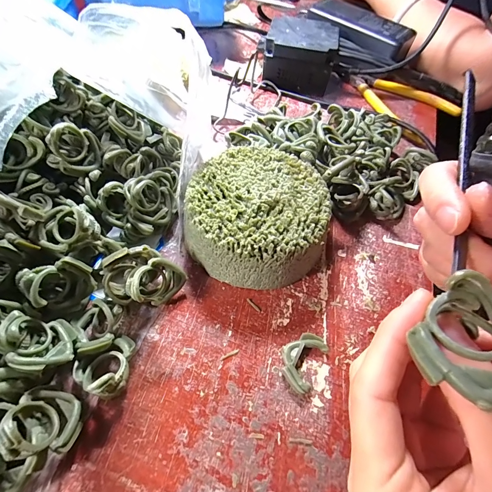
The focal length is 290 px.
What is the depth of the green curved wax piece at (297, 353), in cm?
18.4
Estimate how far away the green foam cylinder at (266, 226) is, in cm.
21.8
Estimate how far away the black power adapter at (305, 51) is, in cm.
34.6
